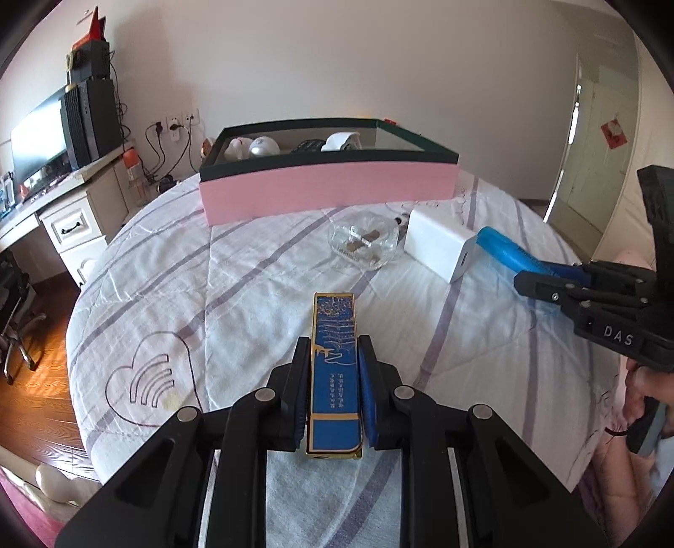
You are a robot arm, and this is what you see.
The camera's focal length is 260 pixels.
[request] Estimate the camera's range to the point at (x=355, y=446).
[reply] The depth is 72 mm.
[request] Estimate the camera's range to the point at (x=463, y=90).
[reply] The depth is 1230 mm.
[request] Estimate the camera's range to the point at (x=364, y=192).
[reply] The depth is 256 mm.
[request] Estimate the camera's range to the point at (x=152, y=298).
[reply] The depth is 152 mm.
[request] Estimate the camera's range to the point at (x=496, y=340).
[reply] The depth is 134 mm.
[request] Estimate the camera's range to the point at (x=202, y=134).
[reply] The depth is 1033 mm.
